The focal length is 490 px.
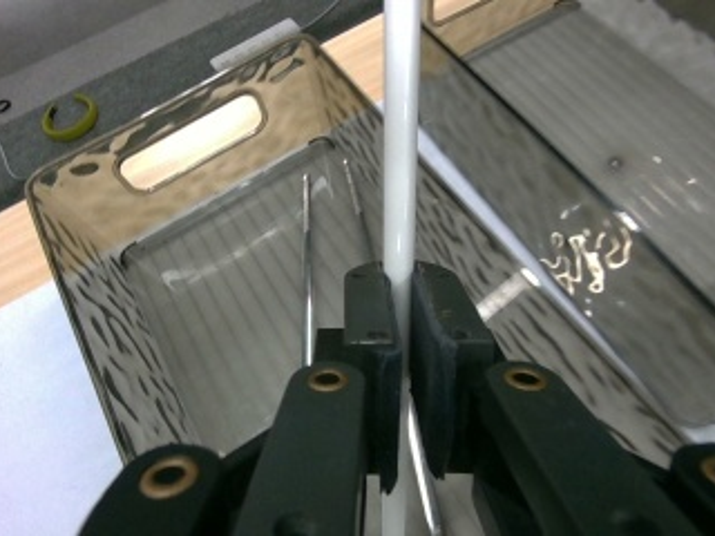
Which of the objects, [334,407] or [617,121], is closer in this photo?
[334,407]

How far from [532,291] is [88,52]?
1.713 metres

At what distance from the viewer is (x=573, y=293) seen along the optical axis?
23.7cm

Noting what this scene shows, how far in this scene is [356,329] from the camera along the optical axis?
0.081m

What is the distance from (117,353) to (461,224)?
0.507 ft

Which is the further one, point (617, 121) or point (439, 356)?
point (617, 121)

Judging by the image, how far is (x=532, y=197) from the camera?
0.743 ft

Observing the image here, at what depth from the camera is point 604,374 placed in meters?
0.161

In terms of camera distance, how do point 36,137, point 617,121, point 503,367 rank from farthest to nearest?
point 36,137 > point 617,121 > point 503,367

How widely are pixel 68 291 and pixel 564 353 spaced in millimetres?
196

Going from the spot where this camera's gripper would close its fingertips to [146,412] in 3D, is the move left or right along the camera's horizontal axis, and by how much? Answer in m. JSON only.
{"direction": "left", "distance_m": 0.096}

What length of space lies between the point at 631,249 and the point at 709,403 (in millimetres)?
68

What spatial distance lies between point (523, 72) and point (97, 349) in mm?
293

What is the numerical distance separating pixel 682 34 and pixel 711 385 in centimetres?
21.5

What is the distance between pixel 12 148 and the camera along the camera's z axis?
4.337 feet

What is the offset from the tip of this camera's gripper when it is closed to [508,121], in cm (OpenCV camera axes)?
(5.7, -7.2, 10.0)

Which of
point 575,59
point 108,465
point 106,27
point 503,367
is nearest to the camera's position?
point 503,367

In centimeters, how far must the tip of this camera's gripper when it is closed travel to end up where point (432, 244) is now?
13.6

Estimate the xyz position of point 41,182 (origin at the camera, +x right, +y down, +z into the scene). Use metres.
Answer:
(-0.150, -0.041, 0.228)

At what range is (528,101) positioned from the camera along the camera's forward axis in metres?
0.303

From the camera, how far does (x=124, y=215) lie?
0.273 m

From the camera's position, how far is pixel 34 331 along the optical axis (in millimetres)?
274

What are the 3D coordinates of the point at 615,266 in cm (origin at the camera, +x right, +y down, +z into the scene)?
(10.5, 0.0, 19.6)

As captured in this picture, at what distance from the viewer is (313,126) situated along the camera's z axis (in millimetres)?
297

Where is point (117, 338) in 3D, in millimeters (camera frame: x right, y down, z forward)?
(-107, 31, 216)

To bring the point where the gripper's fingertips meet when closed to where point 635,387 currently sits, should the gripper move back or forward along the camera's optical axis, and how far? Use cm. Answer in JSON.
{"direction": "forward", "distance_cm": 3.9}
